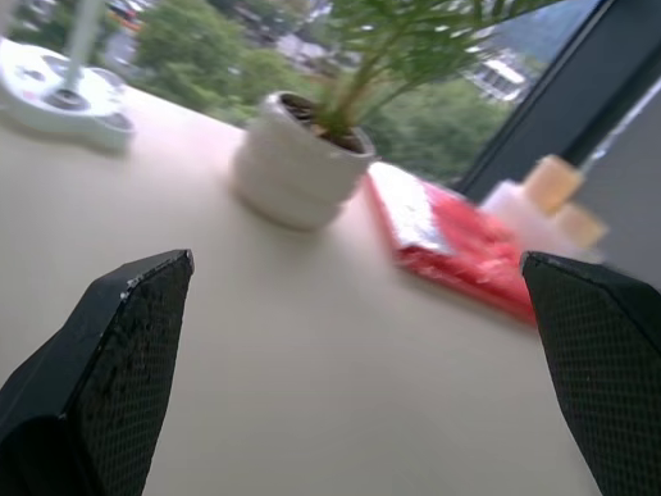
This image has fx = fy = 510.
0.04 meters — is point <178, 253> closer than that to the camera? No.
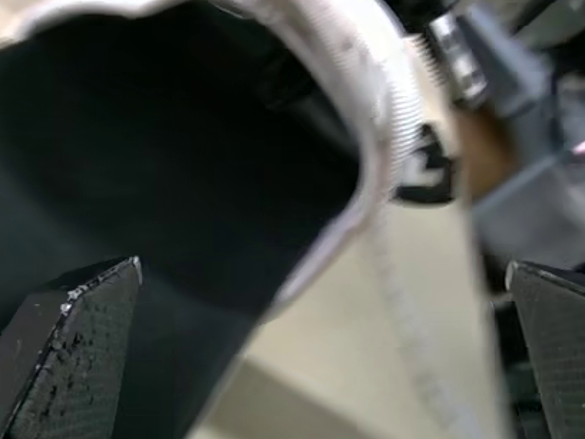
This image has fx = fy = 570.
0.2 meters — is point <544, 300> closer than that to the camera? Yes.
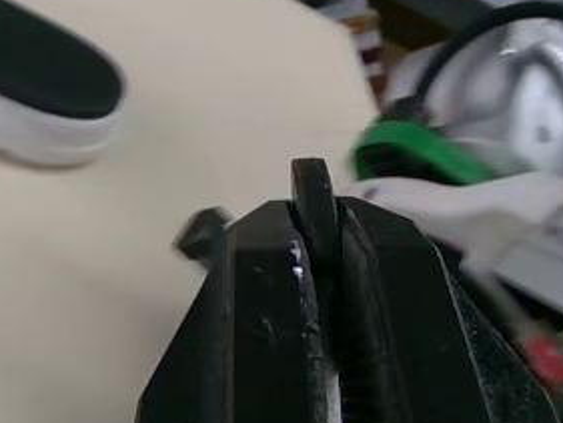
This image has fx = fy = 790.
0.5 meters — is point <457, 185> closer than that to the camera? Yes.
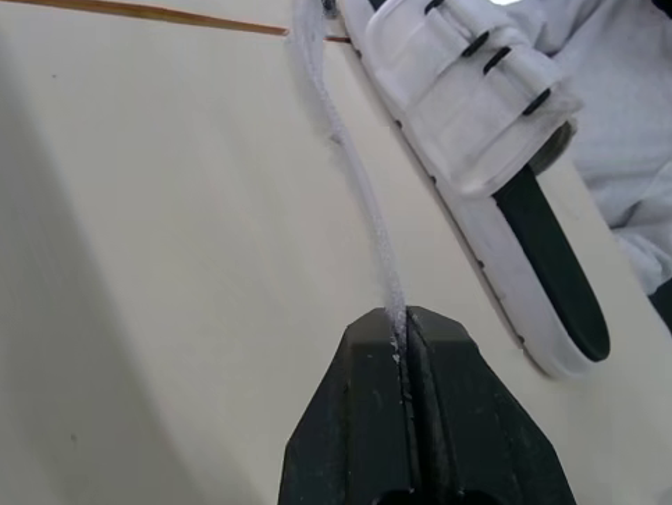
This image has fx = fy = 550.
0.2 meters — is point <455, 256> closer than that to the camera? No.
